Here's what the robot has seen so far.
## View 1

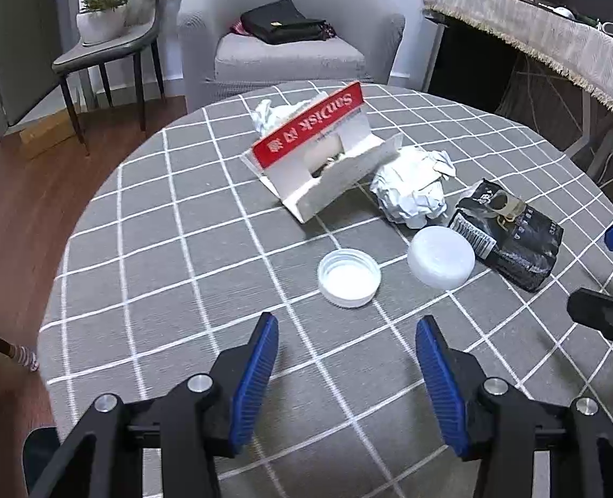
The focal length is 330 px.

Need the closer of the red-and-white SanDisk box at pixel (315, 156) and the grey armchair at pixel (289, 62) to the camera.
the red-and-white SanDisk box

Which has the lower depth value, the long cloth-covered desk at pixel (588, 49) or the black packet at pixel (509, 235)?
the black packet

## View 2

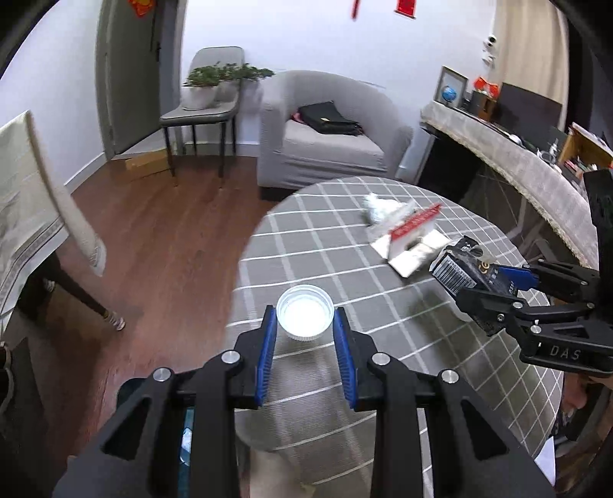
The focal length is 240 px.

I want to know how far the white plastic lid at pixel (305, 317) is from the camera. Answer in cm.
12.1cm

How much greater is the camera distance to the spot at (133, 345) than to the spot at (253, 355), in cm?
49.0cm

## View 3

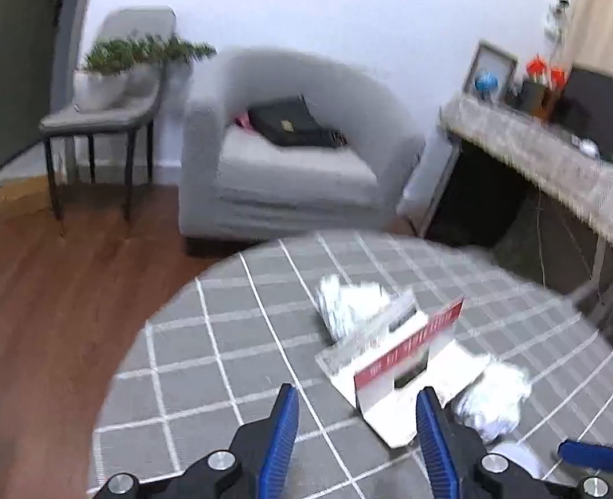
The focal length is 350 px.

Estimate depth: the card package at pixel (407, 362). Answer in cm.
17.6cm

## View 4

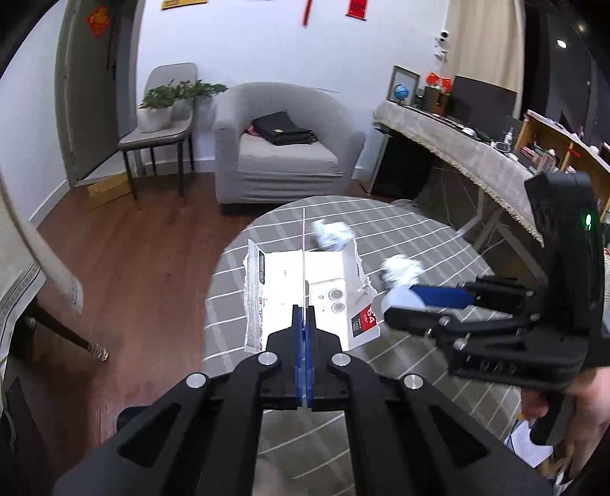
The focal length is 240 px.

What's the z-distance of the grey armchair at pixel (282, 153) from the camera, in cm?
101.8cm

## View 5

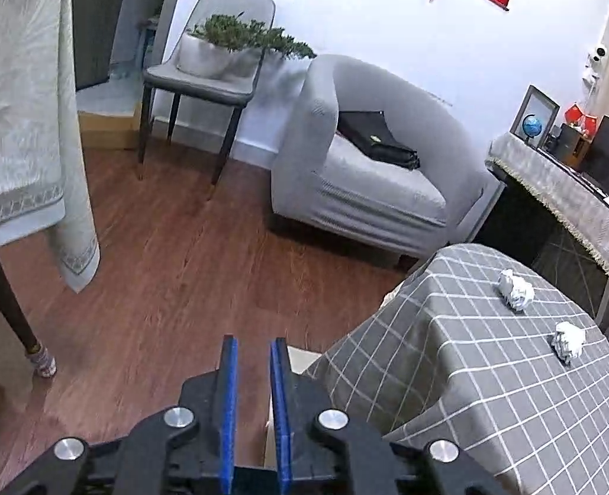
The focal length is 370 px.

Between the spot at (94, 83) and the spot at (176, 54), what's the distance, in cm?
143.1cm

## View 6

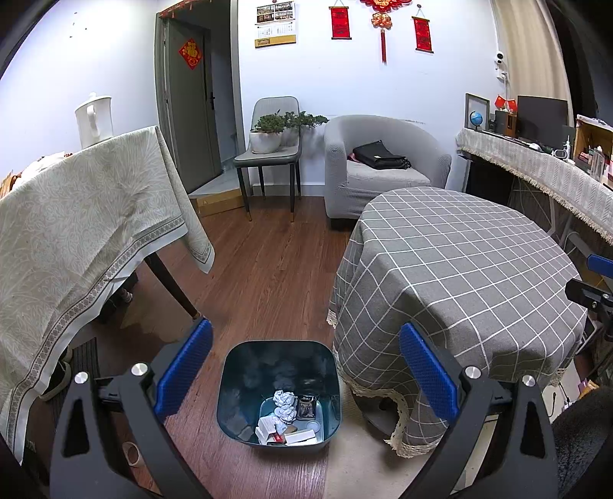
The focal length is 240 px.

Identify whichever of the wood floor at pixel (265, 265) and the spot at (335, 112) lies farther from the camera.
the spot at (335, 112)

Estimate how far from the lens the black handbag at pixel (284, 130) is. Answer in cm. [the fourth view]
112.8cm

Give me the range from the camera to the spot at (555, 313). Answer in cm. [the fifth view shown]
47.1cm

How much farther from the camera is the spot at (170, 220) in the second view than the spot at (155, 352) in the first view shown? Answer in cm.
86.5cm

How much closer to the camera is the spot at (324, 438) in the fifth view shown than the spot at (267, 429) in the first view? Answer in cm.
4.6cm

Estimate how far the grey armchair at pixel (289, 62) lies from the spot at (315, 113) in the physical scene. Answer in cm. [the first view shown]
86.5cm

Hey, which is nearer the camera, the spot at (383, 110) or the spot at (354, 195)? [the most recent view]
the spot at (354, 195)

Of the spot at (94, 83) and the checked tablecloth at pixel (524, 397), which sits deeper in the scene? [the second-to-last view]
the spot at (94, 83)

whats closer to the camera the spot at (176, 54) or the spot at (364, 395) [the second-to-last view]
the spot at (364, 395)

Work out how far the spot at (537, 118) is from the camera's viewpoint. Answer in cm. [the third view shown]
135.3cm

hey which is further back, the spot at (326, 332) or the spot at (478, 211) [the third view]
the spot at (478, 211)

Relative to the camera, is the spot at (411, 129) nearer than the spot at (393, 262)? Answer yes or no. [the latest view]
no

